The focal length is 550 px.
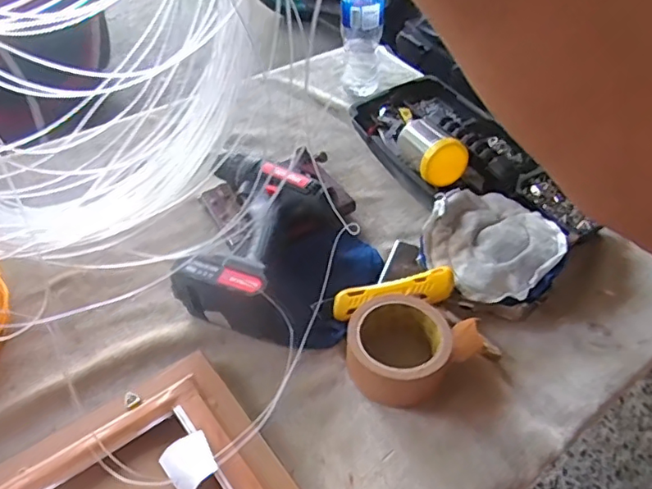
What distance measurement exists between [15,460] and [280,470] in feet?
0.73

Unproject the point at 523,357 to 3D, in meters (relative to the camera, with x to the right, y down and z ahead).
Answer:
(0.202, 0.115, 0.562)

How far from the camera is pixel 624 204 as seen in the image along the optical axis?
0.22 m

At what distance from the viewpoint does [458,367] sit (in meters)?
0.55

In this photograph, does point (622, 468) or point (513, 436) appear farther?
point (622, 468)

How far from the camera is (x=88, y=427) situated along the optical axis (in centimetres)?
49.6

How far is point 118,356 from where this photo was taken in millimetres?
549

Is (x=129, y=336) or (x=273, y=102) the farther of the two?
(x=273, y=102)

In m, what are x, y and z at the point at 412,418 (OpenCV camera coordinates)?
(0.081, 0.163, 0.514)

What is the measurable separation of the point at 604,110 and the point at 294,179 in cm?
47.3

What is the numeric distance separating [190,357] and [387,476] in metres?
0.21

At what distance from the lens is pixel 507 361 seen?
56.0 centimetres

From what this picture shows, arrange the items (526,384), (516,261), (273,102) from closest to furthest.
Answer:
(526,384) < (516,261) < (273,102)

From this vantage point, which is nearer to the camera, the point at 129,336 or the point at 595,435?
the point at 129,336

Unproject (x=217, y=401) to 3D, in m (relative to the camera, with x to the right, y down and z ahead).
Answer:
(-0.099, 0.143, 0.502)

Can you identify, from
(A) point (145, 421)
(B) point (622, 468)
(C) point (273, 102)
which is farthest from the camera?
(B) point (622, 468)

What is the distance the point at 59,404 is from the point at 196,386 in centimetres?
13.0

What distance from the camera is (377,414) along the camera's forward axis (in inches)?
20.38

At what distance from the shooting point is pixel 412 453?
49.2 centimetres

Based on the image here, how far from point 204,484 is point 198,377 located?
102mm

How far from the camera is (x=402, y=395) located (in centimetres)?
52.6

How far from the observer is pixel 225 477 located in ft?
1.47

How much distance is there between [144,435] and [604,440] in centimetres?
119.5
